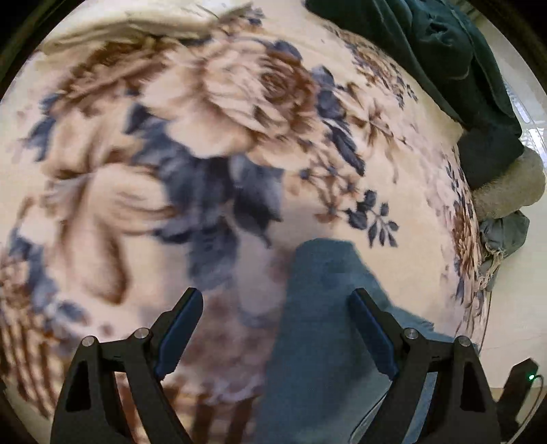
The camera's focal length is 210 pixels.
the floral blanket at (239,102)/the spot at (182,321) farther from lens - The floral blanket at (239,102)
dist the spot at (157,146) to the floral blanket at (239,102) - 0.082 m
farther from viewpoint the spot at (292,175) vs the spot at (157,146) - The spot at (292,175)
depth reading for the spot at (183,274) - 0.129 m
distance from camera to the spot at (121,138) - 0.122 m
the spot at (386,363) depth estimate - 0.062 m
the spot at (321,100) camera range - 0.193 m
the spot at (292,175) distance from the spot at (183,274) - 0.114 m
